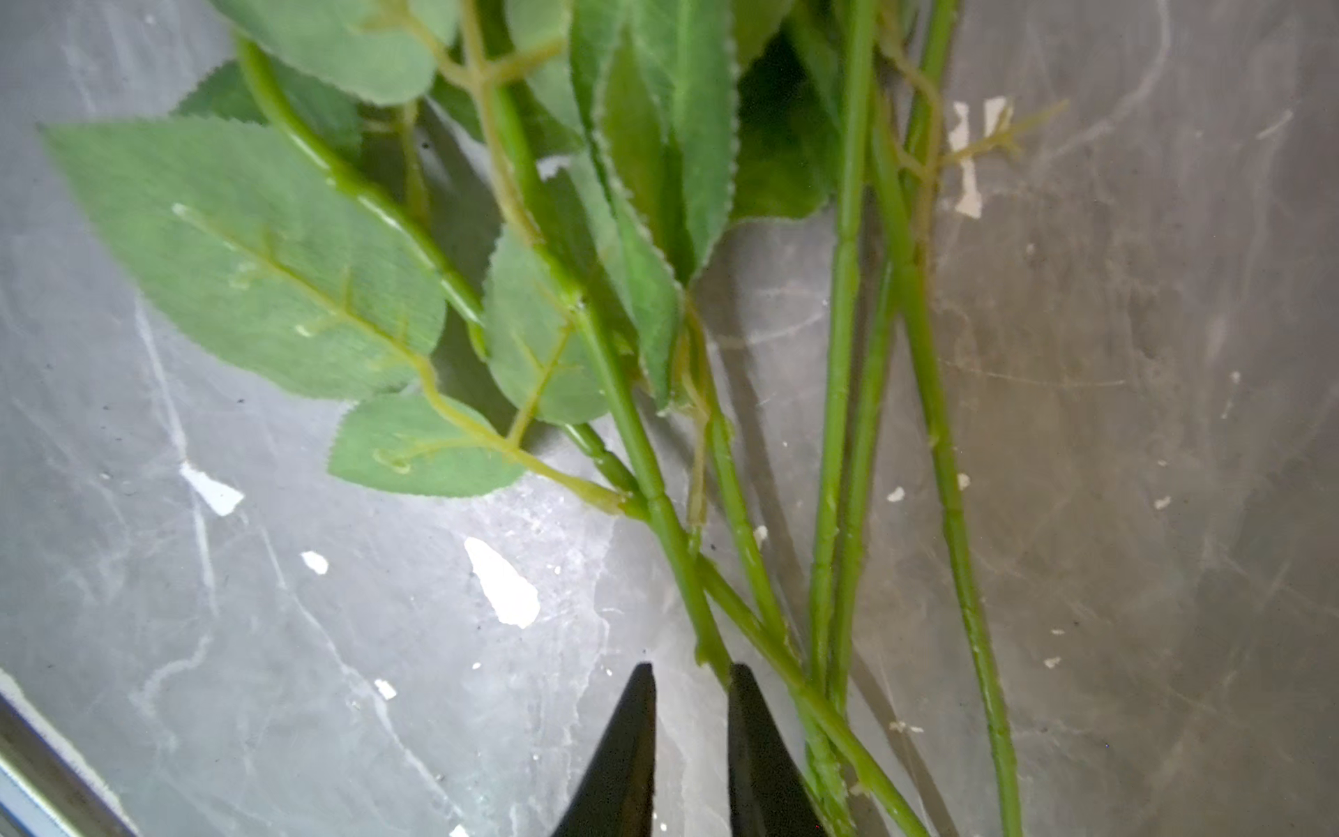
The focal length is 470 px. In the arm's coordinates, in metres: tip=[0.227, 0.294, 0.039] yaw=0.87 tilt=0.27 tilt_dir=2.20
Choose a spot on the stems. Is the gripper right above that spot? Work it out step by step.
Stems: pixel (835, 434)
Going straight down, the gripper lands at: (681, 620)
Offset right in the image: about 0.038 m
Offset up in the image: about 0.043 m
Image right, in the arm's axes = (cos(yaw), sin(yaw)) = (cos(0.87), sin(0.87)) = (0.645, 0.764)
Image up, in the arm's axes = (-sin(yaw), cos(yaw)) = (-0.764, 0.645)
Move = offset right * image right + offset up * image up = 0.038 * (0.645, 0.764) + 0.043 * (-0.764, 0.645) = (-0.008, 0.057) m
Target = tip + move = (0.227, 0.294) + (-0.008, 0.057) = (0.219, 0.351) m
Distance to move = sqrt((-0.008)^2 + 0.057^2) = 0.058 m
Lined up (within 0.02 m)? 0.058 >= 0.02, so no
